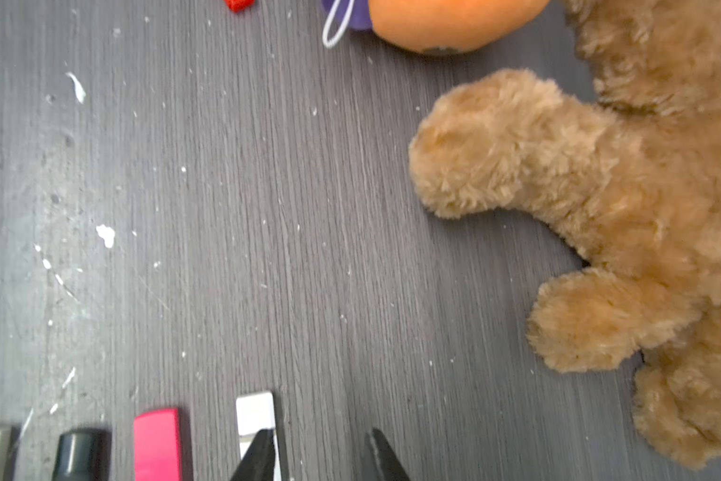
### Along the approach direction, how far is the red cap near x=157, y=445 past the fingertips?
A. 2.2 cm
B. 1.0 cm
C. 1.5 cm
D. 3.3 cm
D. 3.3 cm

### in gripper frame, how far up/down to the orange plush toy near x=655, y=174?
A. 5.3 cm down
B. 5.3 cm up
B. 5.3 cm up

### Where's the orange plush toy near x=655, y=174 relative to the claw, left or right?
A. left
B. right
B. right

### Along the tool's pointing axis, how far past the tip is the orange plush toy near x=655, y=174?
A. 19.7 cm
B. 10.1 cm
B. 10.1 cm

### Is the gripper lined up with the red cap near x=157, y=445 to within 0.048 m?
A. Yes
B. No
B. No

